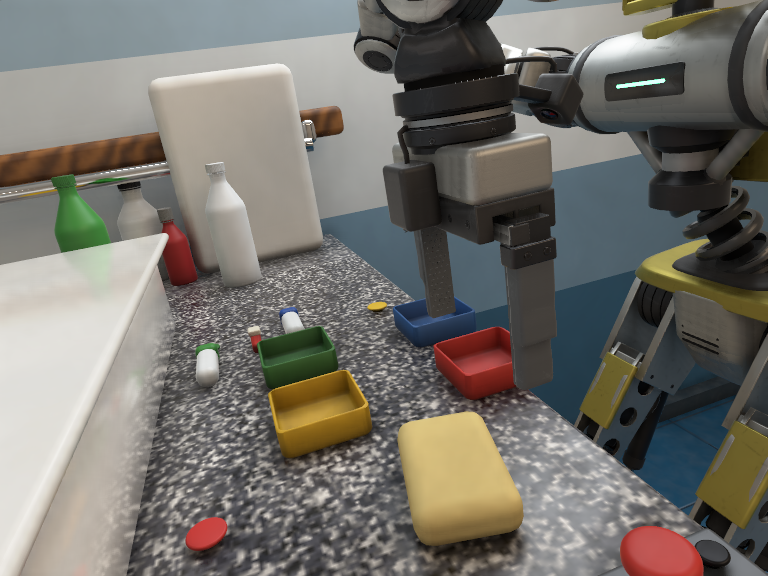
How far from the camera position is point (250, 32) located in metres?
1.095

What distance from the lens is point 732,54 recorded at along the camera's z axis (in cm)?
48.5

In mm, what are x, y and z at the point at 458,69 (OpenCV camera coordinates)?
(37, -109, 256)

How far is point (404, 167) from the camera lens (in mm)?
278

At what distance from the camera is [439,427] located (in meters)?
0.388

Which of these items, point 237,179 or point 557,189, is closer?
point 237,179

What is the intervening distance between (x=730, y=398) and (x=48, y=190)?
2107mm

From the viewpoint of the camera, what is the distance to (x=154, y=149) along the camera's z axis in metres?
1.011

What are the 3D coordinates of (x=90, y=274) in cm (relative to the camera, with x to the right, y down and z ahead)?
(-33.0, -1.5, 57.7)

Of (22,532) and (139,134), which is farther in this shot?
(139,134)

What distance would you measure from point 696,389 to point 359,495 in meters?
1.804

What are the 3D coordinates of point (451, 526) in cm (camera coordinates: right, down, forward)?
(4.1, 14.3, 30.9)

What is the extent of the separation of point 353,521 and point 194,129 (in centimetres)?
83.6

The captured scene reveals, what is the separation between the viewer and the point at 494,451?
0.355 meters

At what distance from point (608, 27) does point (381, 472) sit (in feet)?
4.574

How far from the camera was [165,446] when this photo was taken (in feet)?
1.554

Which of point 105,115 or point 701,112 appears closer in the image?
point 701,112

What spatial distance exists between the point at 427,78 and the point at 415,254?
1086 mm

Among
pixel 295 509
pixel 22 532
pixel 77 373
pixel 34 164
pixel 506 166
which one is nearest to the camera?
pixel 22 532

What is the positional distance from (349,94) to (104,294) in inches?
33.91

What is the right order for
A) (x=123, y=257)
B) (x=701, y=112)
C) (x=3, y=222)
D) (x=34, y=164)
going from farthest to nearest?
(x=3, y=222), (x=34, y=164), (x=123, y=257), (x=701, y=112)

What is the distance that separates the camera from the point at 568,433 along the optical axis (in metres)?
0.406

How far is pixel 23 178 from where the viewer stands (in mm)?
957
